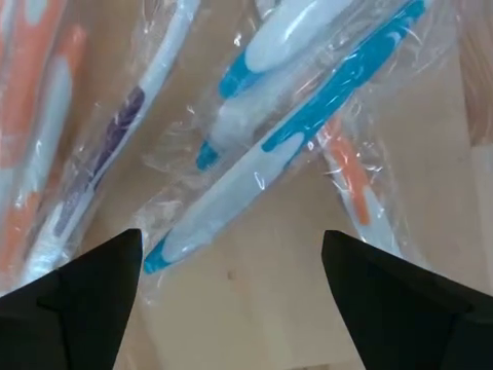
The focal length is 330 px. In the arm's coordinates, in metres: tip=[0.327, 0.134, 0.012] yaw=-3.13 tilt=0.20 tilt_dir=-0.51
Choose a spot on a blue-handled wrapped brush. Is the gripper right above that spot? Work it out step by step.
Blue-handled wrapped brush: pixel (285, 154)
Spot straight below the gripper: (237, 219)
Error right in the image ~ 0.015 m
Error up in the image ~ 0.029 m
Image right, in the arm's axes = (cos(yaw), sin(yaw)) = (cos(-3.13), sin(-3.13)) = (-1.000, -0.012)
Image up, in the arm's axes = (-sin(yaw), cos(yaw)) = (0.012, -1.000)
Move = error right * image right + error up * image up = 0.015 * (-1.000, -0.012) + 0.029 * (0.012, -1.000) = (-0.015, -0.029) m
Target = tip + move = (0.327, 0.134) + (-0.015, -0.029) = (0.312, 0.105) m
Distance to move = sqrt((-0.015)**2 + (-0.029)**2) = 0.033 m
Lined up (within 0.02 m)? 0.033 >= 0.02, so no
